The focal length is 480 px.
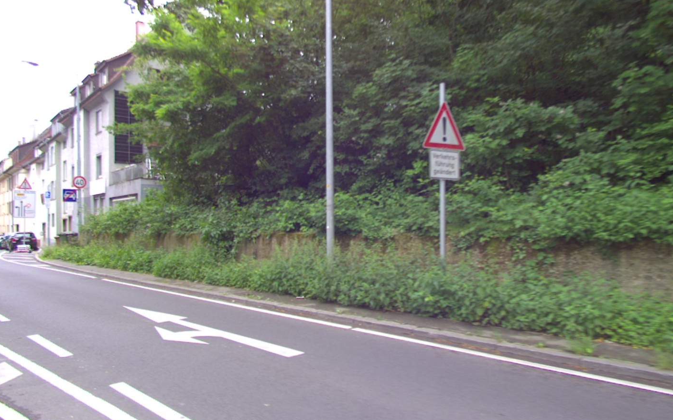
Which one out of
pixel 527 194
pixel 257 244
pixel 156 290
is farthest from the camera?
pixel 257 244

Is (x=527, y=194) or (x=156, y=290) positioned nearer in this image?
(x=527, y=194)

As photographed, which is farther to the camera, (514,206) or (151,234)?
(151,234)

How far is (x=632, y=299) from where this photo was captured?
19.0 ft

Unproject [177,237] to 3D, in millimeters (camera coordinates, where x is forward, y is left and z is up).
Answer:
(15191, 5080, -870)

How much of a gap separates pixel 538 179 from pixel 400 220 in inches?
119

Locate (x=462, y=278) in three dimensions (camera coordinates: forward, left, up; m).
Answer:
(7.05, -1.86, -0.99)

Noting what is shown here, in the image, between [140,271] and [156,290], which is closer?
[156,290]

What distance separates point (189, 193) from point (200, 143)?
3.45 metres

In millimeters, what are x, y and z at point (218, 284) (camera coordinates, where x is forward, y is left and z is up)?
(11264, 2804, -1726)

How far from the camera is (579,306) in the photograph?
5749 mm

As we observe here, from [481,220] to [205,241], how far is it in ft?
27.3

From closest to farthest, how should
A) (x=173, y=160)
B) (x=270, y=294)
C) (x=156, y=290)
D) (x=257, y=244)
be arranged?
(x=270, y=294) → (x=156, y=290) → (x=257, y=244) → (x=173, y=160)

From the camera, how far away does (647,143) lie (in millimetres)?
7713

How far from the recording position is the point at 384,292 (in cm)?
785

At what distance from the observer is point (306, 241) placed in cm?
1089

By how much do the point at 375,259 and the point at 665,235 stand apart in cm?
471

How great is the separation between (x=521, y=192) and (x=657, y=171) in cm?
215

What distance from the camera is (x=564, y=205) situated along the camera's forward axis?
705 cm

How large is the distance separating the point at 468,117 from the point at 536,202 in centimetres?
260

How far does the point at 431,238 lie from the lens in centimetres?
859

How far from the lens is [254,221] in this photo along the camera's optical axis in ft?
41.6

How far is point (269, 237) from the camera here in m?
11.7
